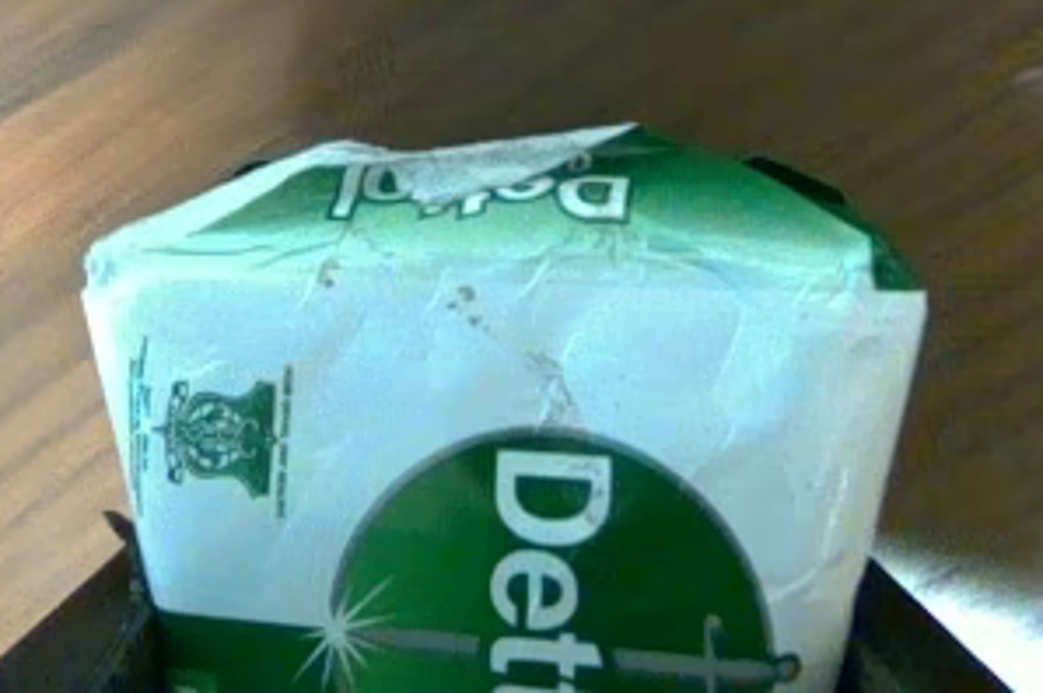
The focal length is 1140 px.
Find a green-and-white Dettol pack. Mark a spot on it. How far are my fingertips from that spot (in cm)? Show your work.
Where the fingertips would meet: at (494, 618), depth: about 9.5 cm
Green-and-white Dettol pack: at (512, 365), depth: about 6.9 cm
Forward = object depth - fingertip depth = 6.9 - 9.5 = -2.6 cm
Right of the fingertips: about 0.1 cm
Down from the fingertips: about -2.5 cm
Total distance = sqrt(forward^2 + right^2 + down^2) = sqrt((-2.6)^2 + 0.1^2 + (-2.5)^2) = 3.6 cm
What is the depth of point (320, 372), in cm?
7.1
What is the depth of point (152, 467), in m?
0.075
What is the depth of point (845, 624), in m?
0.073
